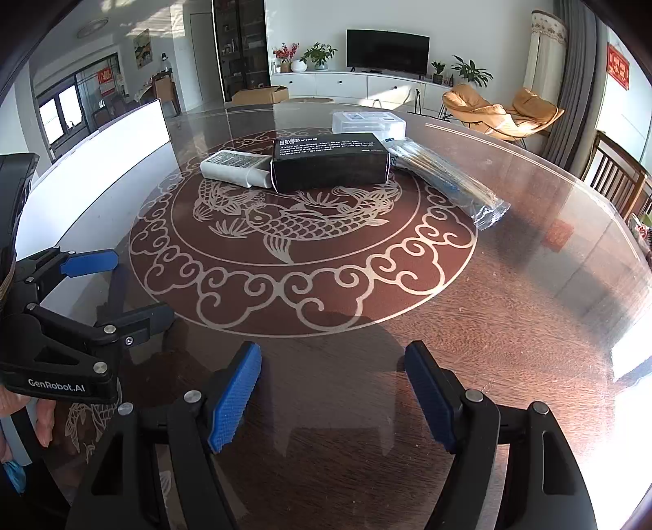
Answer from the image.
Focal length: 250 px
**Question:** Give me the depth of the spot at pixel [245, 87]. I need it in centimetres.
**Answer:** That's 247.8 cm.

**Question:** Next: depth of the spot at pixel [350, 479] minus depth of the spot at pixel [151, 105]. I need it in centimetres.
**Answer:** Approximately -21.1 cm.

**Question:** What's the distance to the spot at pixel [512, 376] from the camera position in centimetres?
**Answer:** Approximately 11.0 cm.

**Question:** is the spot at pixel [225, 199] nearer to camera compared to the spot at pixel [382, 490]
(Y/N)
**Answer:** N

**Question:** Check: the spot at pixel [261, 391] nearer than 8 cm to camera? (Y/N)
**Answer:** N

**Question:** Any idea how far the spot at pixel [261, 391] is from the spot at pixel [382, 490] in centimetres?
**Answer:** Somewhere around 7.6 cm.

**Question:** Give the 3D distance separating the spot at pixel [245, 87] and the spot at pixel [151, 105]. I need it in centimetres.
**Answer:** Around 323.1 cm, point to point.

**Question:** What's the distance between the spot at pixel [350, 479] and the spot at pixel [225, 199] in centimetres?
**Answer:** They're about 23.8 cm apart.

